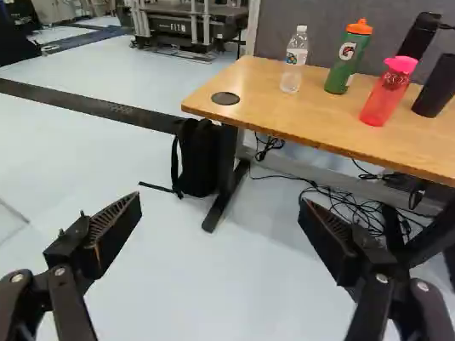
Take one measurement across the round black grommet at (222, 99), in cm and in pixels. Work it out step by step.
Physical size ~ 8.9 cm
Edge pixels: (211, 99), (239, 99)
Apparent size = 239 - 211 = 28 px
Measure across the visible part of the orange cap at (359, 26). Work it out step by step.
Physical size ~ 6.2 cm
Edge pixels: (347, 26), (369, 26)
Apparent size = 369 - 347 = 22 px
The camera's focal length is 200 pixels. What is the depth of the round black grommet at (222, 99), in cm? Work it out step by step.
Distance = focal length * physical size / apparent size = 200 * 8.9 / 28 = 63.6 cm
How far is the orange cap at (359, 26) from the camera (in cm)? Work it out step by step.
Distance = focal length * physical size / apparent size = 200 * 6.2 / 22 = 56.4 cm
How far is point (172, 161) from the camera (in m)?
1.101
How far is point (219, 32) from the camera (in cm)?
263.3
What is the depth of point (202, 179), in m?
1.095
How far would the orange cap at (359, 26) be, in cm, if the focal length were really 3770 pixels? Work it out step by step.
Distance = focal length * physical size / apparent size = 3770 * 6.2 / 22 = 1062.5 cm
